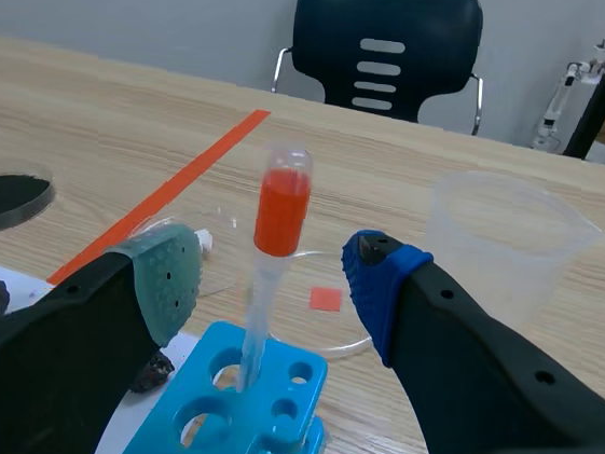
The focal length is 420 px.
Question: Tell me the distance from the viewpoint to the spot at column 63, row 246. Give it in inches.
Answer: 12.1

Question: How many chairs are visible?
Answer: One

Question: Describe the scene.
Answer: A gripper with two dark fingers, one with a green tip and one with a blue tip, reaches over a light wooden table. Between the fingers is an upright clear tube with red in its upper part, standing in a blue rack with holes. Clear round dishes, a translucent beaker and a strip of orange-red tape are also on the table, with a dark chair behind it.

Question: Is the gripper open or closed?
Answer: Open

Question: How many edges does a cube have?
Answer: A cube has twelve edges.

